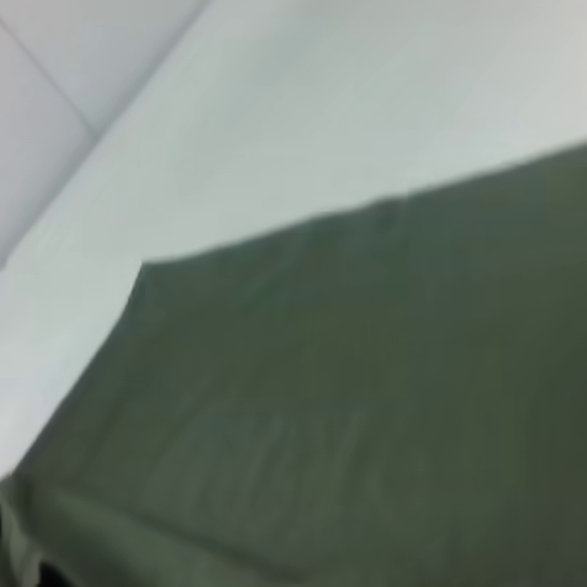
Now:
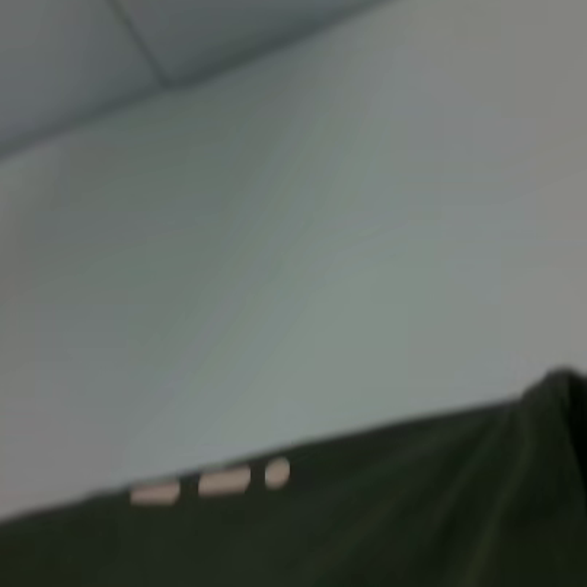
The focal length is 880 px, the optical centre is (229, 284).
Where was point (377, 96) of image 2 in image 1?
out of view
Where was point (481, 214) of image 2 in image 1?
out of view
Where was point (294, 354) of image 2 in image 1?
[584, 66]
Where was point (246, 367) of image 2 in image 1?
[533, 82]
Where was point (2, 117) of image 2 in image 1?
out of view
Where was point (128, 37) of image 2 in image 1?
out of view
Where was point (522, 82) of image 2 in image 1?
out of view
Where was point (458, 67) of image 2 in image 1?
out of view
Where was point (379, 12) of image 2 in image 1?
out of view
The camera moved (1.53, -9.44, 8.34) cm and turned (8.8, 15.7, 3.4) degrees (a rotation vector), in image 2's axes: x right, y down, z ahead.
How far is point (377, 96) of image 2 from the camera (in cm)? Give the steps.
Match in image 1: out of view, so can't triangulate
Depth: about 71.9 cm
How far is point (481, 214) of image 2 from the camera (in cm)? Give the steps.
Match in image 1: out of view, so can't triangulate
Depth: about 52.2 cm
